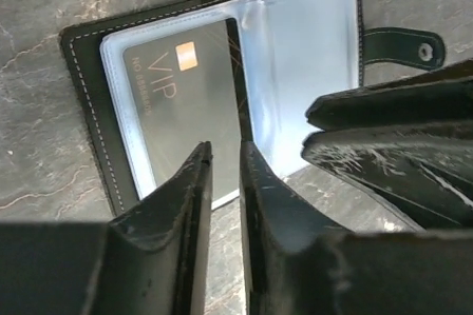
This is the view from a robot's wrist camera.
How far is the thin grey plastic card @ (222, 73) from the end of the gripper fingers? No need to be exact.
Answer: 5 centimetres
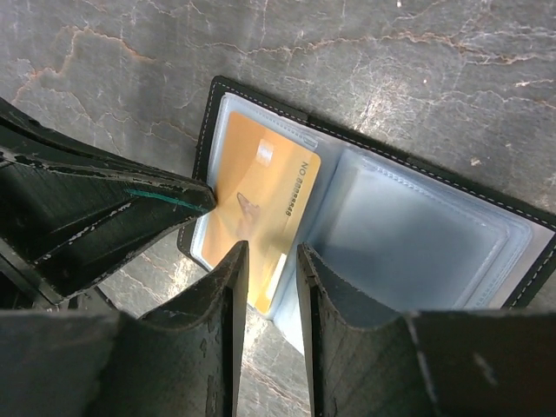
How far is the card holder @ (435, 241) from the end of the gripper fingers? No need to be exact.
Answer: 7 centimetres
